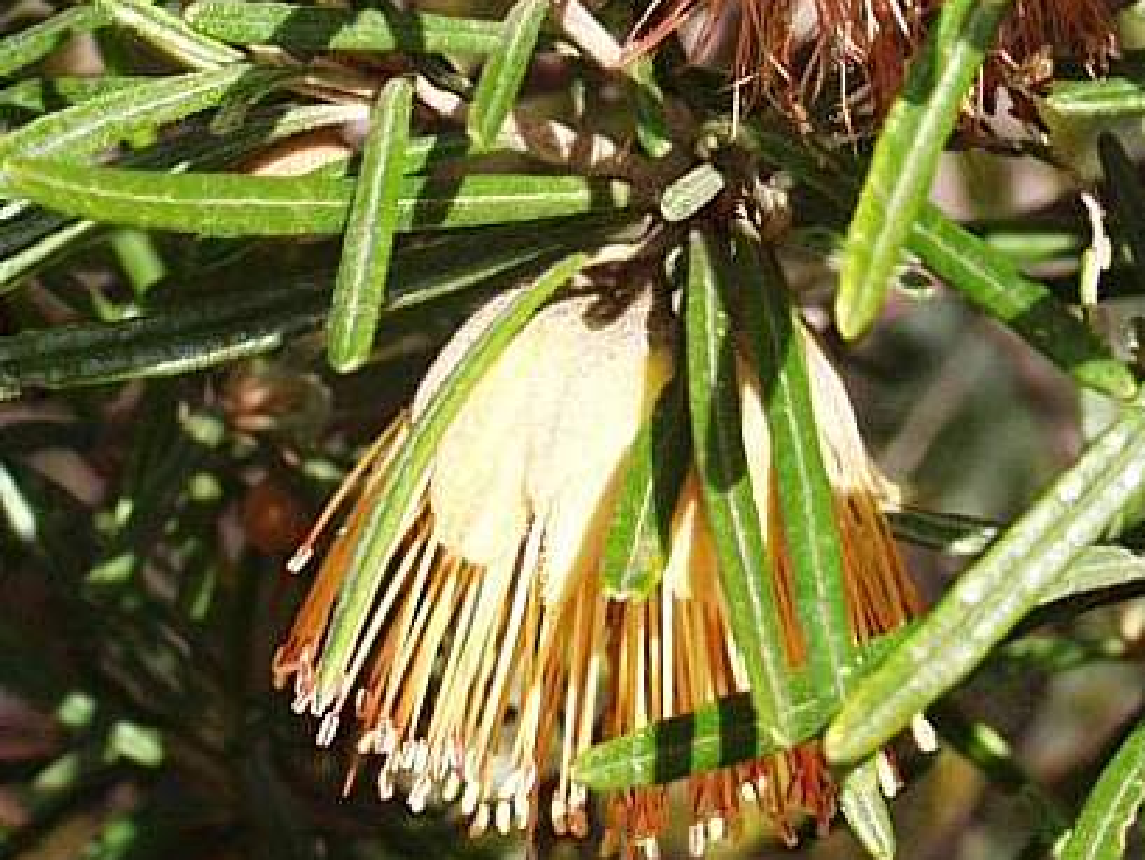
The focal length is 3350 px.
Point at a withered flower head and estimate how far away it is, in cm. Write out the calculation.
Position in the image: (527, 595)
Opposite edges: (281, 679), (874, 466)
Size in the image = sqrt((874 - 281)**2 + (679 - 466)**2) = 630 px
Real size ~ 3.4 cm
Distance from the camera = focal length * real size / size in the image = 3350 * 3.4 / 630 = 18.1 cm
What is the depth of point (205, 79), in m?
0.175
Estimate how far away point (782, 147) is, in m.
0.183
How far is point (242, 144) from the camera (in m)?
0.182
